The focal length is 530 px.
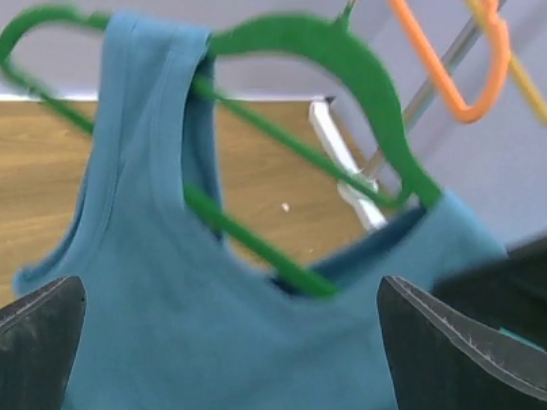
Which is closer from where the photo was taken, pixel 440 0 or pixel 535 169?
pixel 535 169

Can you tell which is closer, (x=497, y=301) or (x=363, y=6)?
(x=497, y=301)

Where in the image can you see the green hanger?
(358, 61)

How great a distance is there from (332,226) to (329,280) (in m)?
0.485

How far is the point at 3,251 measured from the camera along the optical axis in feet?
1.774

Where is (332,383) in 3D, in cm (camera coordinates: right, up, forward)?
(3.5, -10.6, 31.2)

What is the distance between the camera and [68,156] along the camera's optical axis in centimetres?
65.6

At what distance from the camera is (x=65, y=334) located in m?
0.134

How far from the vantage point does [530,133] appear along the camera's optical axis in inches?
29.85

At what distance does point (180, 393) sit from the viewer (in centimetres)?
34.9

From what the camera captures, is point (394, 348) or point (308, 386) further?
point (308, 386)

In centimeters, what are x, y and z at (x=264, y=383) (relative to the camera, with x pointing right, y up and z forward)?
(-0.6, -11.2, 32.8)

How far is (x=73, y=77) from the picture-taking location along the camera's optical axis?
0.708 metres

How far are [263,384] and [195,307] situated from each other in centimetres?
6.4

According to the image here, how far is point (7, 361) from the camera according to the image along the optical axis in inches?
4.00

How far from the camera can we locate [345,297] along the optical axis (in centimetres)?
29.5

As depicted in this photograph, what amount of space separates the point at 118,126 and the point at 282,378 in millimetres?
181

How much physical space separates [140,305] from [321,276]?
12.1cm
